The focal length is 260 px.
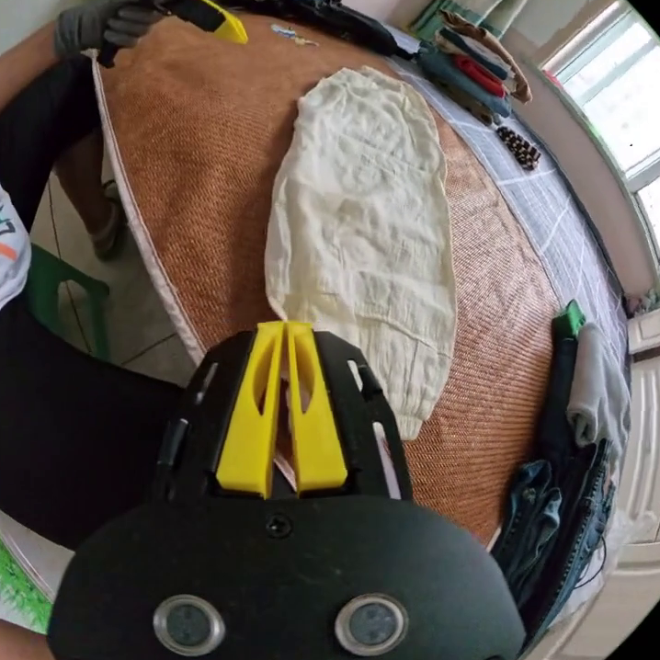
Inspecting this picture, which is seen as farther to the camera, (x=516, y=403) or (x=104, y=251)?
(x=104, y=251)

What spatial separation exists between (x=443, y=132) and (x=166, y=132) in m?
0.756

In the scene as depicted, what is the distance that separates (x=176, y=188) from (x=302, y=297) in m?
0.219

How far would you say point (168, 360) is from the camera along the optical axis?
2.743 ft

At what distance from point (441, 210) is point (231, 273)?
391 millimetres

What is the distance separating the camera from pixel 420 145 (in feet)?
1.571

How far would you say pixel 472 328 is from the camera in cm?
43.9

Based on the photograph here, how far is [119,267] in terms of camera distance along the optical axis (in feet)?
2.622

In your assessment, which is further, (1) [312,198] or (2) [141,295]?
(2) [141,295]

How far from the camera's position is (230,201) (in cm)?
28.7

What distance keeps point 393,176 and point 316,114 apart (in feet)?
0.602

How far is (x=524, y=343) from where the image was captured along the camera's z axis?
20.34 inches

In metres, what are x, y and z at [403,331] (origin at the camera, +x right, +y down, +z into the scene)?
(0.097, 0.002, 0.333)

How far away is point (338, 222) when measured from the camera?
1.081ft

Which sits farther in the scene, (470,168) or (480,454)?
(470,168)

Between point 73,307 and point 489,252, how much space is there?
1422 mm

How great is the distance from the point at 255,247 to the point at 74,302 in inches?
40.52

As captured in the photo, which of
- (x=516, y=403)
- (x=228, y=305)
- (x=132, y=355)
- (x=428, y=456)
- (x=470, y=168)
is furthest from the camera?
(x=132, y=355)

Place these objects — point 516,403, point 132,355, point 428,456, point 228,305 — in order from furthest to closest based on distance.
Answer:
point 132,355 → point 516,403 → point 428,456 → point 228,305

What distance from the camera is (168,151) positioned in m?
0.267

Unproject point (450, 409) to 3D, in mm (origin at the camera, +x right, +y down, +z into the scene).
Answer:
(190, 121, 372)

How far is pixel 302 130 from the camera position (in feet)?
1.175

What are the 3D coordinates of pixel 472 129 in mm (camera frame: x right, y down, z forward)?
(601, -795, 778)
